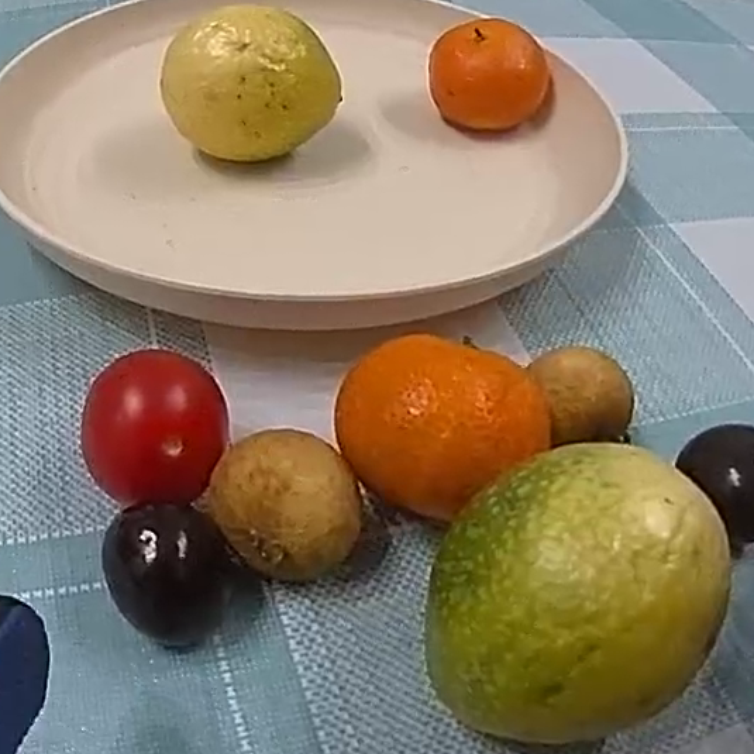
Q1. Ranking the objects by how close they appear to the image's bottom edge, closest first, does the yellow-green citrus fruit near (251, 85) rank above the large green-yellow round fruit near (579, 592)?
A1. no

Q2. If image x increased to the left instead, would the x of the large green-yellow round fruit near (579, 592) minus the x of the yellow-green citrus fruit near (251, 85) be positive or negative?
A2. negative

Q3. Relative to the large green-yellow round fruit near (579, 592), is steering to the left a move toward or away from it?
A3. away from

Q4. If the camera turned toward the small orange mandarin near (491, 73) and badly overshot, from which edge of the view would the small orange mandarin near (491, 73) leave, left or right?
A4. left

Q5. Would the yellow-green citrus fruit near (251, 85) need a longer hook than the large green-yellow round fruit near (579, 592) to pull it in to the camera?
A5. yes

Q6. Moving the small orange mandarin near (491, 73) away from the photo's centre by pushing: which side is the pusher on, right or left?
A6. left

